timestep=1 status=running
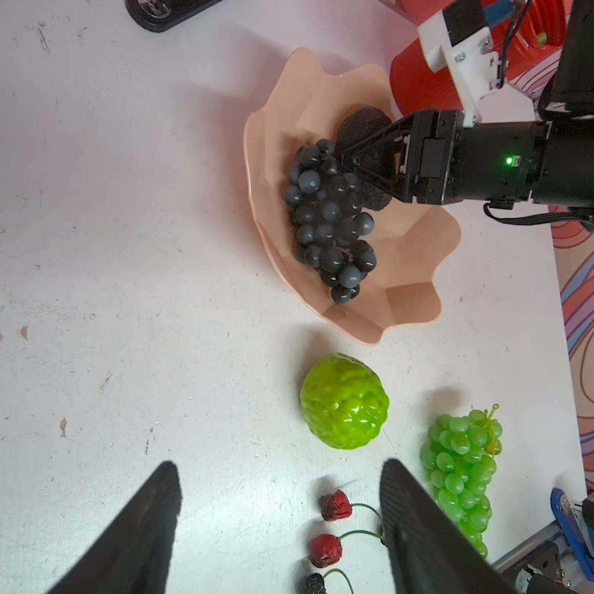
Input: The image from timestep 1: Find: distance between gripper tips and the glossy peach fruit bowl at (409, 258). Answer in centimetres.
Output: About 31.3 cm.
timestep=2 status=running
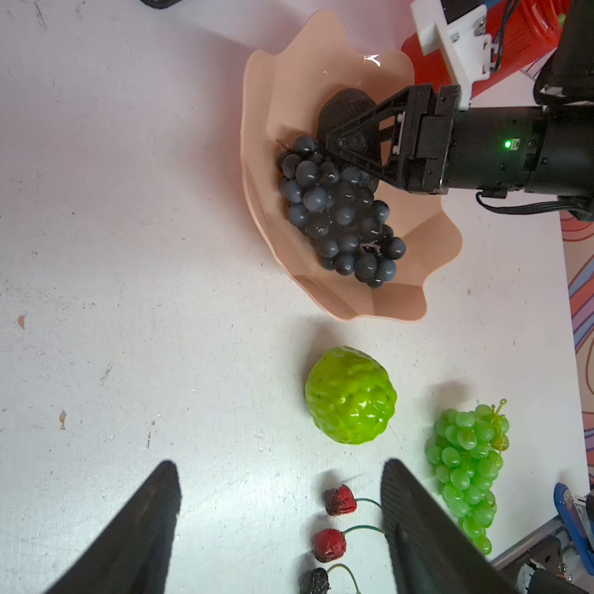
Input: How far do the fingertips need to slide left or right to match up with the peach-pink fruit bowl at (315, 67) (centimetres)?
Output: Just about 3.6 cm right.
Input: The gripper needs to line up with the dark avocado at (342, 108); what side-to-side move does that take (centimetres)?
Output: 6.1 cm right or so.
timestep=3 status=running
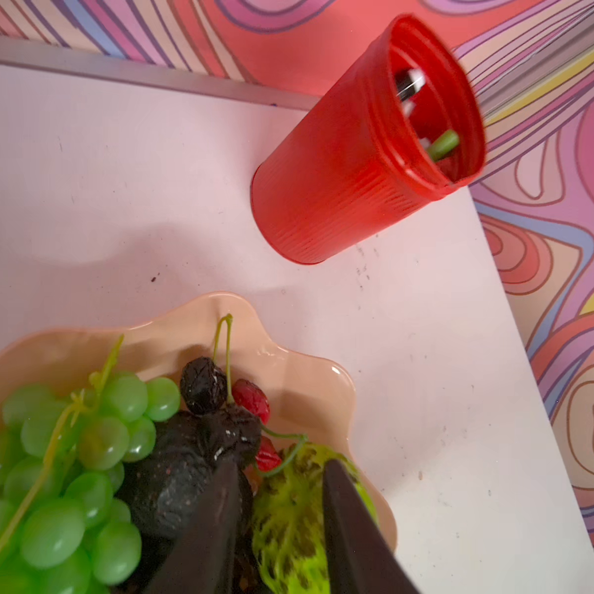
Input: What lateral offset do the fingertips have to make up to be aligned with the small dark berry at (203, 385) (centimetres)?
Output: About 4.0 cm left.
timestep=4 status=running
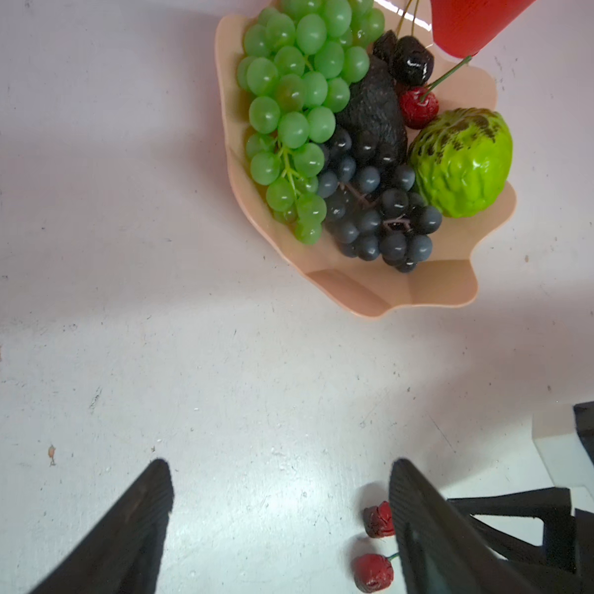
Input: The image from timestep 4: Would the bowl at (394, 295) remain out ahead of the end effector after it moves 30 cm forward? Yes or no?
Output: no
